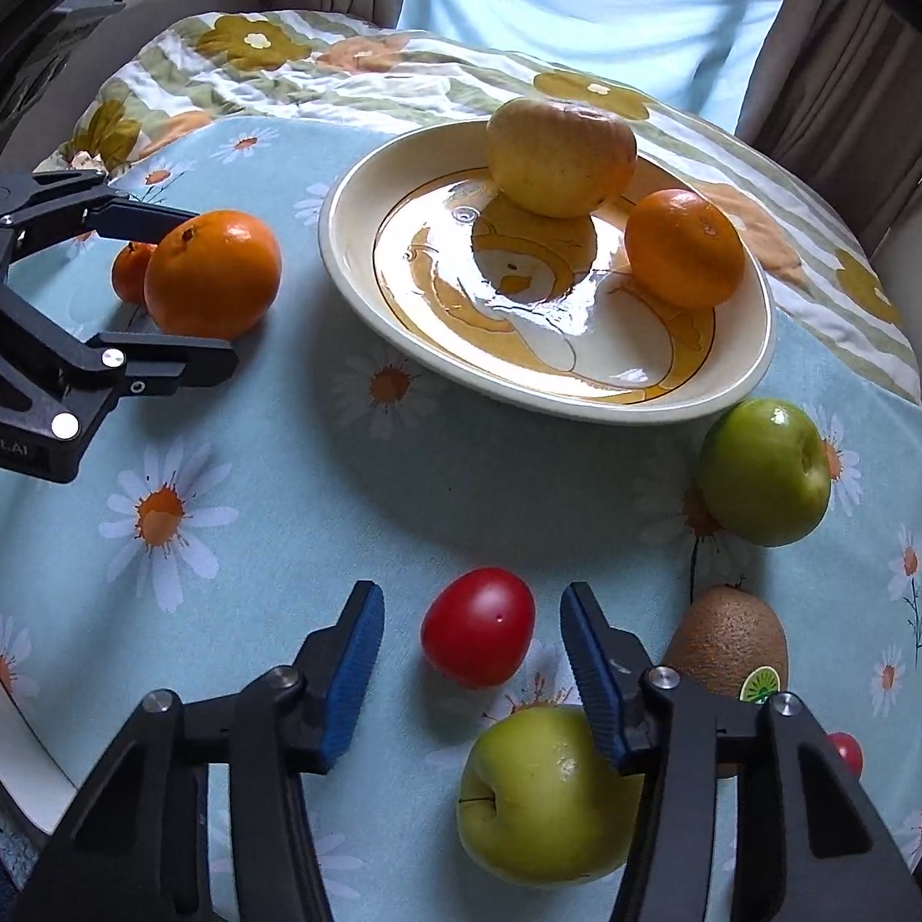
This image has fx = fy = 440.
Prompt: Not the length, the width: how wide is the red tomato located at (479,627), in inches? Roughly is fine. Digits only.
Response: 1

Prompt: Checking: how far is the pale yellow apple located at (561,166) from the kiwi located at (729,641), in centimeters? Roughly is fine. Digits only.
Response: 19

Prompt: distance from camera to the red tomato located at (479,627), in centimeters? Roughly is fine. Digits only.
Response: 11

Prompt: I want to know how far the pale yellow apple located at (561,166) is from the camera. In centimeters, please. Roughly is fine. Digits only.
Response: 14

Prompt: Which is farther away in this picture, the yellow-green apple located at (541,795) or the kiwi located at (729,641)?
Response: kiwi

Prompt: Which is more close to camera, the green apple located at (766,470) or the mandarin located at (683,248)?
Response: green apple

